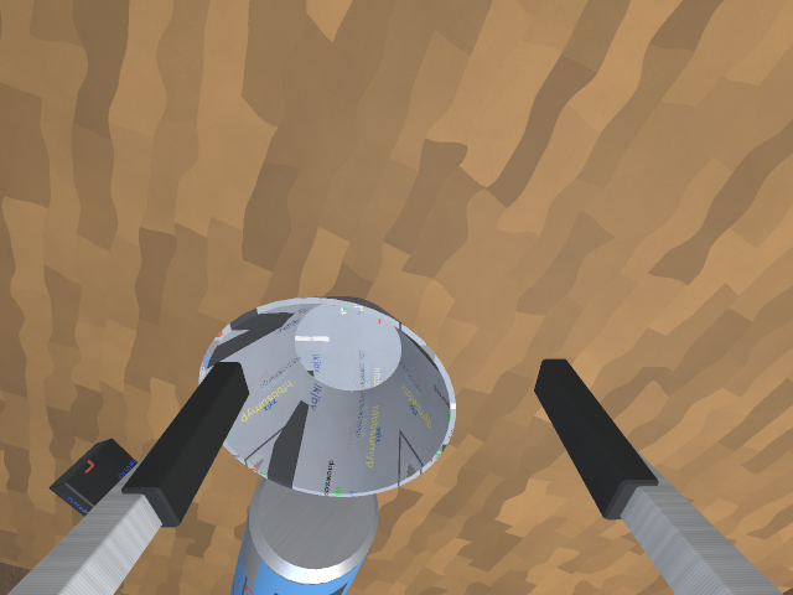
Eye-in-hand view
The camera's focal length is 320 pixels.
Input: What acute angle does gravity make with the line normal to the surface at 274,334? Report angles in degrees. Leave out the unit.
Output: 66
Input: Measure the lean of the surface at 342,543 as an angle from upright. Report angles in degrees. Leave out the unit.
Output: 0
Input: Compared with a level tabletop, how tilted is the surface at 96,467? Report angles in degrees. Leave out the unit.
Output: 90
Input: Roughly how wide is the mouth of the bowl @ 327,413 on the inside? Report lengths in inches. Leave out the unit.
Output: 4.1
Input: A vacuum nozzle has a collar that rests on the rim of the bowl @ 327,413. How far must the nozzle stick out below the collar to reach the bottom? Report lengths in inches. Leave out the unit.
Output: 2.0
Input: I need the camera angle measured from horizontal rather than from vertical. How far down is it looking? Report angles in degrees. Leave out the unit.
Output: 65
